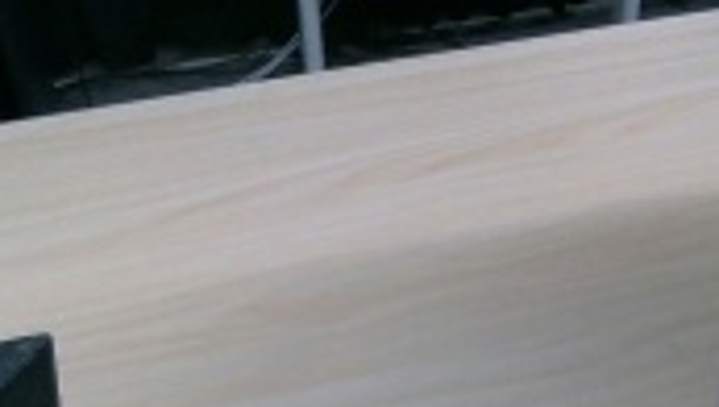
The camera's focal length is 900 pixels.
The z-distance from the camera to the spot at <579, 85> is 40.5 cm.
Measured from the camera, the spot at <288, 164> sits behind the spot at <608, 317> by 10.1 cm.
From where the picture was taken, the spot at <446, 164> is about 34.8 cm away.
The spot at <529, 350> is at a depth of 24.6 cm.
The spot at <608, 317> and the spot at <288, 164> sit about 14.9 cm from each other.
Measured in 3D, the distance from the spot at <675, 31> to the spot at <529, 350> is 26.6 cm.
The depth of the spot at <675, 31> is 45.4 cm.
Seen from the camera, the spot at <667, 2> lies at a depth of 221.1 cm.
